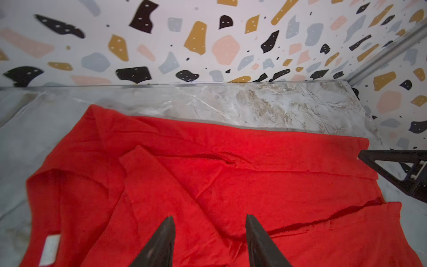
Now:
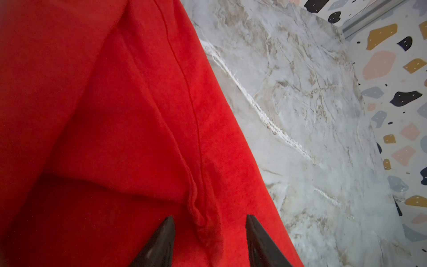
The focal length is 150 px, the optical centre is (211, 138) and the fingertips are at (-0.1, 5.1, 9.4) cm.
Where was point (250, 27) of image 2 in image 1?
[273, 111]
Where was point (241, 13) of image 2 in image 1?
[267, 106]
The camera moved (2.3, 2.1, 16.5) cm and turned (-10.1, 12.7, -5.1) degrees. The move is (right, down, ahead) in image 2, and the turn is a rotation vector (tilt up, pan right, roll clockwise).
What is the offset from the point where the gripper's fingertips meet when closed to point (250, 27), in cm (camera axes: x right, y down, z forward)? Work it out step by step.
In image 1: (273, 111)
Lens distortion: small
Without the rotation = (273, 111) rotated by (10.1, -12.7, 5.1) degrees = (242, 89)
Shift in y = 89 - 27 = 62 px
Pixels from centre = 89 - 138 = -49 px
Depth = (focal length × move down - pixels from centre × move ahead) / shift = (150 × 2.1 - (-49) × 16.5) / 62 = (315 - (-808.5)) / 62 = 1123.5 / 62 = 18.1 cm
Right of the camera ≈ 4.7 cm
Down from the camera ≈ -12.5 cm
Offset = (right, down, depth) - fingertips = (4.7, -12.5, 18.1) - (-0.1, 5.1, 9.4) = (4.8, -17.6, 8.7) cm
Between the fingers? no
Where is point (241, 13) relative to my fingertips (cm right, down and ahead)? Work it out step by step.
In image 1: (267, 106)
Lens distortion: small
Without the rotation = (267, 106) rotated by (10.1, -12.7, 5.1) degrees = (237, 83)
Shift in y = 83 - 13 = 70 px
Pixels from centre = 83 - 138 = -55 px
Depth = (focal length × move down - pixels from centre × move ahead) / shift = (150 × 2.1 - (-55) × 16.5) / 70 = (315 - (-907.5)) / 70 = 1222.5 / 70 = 17.5 cm
Right of the camera ≈ 3.6 cm
Down from the camera ≈ -13.6 cm
Offset = (right, down, depth) - fingertips = (3.6, -13.6, 17.5) - (-0.1, 5.1, 9.4) = (3.7, -18.7, 8.1) cm
Between the fingers? no
